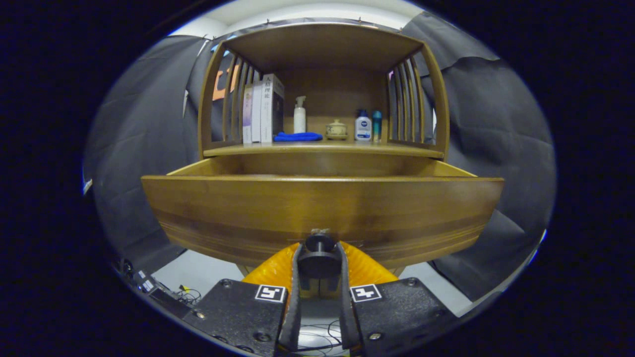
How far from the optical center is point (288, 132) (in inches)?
24.75

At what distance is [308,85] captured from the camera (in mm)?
559

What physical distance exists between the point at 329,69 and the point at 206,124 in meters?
0.564

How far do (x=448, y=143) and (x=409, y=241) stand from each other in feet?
0.855

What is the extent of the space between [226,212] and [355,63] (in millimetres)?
699

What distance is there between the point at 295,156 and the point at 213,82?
1.076ft

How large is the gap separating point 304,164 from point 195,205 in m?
0.244

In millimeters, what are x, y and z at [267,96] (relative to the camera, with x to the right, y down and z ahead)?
(-178, -314, 433)

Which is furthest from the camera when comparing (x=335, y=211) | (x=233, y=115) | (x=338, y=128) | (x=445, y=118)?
(x=338, y=128)

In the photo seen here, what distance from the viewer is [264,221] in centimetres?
14.8

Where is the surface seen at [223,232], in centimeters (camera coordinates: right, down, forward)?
(-11.9, 7.2, 15.6)

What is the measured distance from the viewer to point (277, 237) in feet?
0.502

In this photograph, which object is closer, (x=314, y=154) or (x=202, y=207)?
(x=202, y=207)

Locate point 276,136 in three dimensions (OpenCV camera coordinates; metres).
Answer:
(-0.159, -0.175, 0.518)

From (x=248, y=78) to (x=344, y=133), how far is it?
451mm

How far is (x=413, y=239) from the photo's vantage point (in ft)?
0.527

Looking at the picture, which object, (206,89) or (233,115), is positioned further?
(233,115)

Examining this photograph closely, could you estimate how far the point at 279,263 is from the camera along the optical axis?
0.104 metres

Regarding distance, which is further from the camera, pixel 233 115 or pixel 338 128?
pixel 338 128

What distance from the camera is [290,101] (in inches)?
23.03

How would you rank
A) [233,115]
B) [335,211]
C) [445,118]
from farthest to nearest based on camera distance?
1. [233,115]
2. [445,118]
3. [335,211]

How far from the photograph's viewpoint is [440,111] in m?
0.244

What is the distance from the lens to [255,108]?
44.5 centimetres
